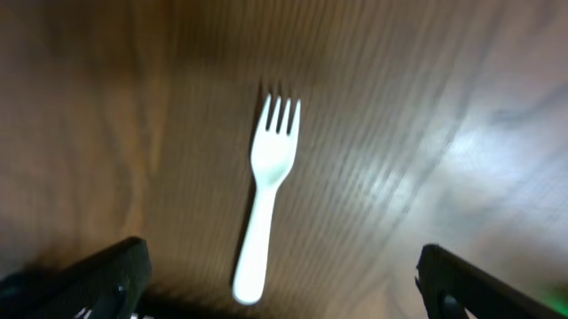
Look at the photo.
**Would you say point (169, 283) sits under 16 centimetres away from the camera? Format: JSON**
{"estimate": false}

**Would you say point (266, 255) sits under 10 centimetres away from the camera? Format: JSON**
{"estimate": false}

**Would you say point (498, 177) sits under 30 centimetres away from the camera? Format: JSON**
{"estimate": true}

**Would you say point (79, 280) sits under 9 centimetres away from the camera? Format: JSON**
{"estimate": true}

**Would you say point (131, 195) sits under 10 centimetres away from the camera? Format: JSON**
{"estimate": false}

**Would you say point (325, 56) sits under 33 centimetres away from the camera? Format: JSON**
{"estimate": true}

